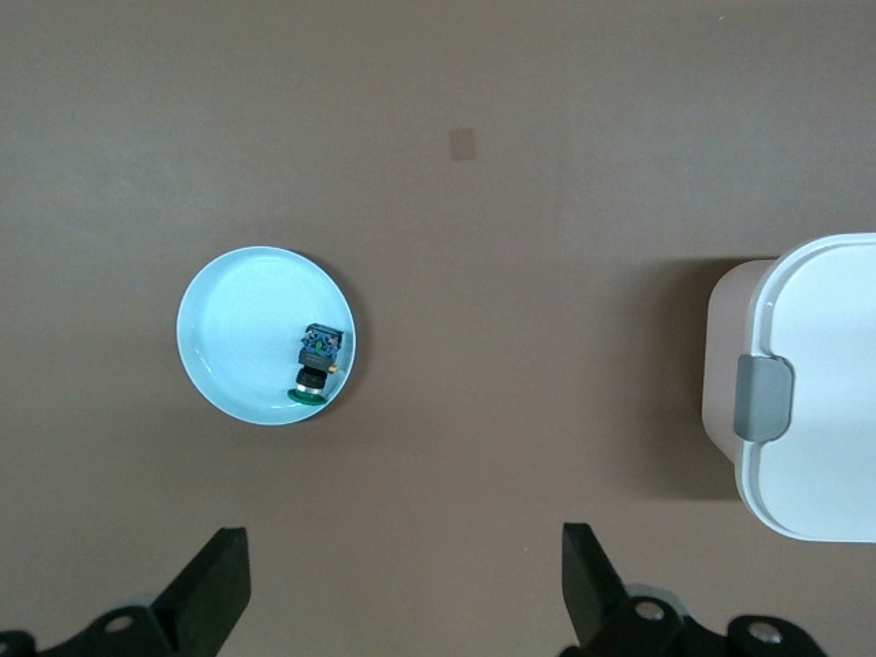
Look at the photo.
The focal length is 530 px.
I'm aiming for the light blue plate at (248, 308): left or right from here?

left

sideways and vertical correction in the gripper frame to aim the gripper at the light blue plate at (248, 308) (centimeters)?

left: 19.1; up: 5.5

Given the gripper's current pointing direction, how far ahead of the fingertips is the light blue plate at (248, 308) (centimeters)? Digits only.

39.0

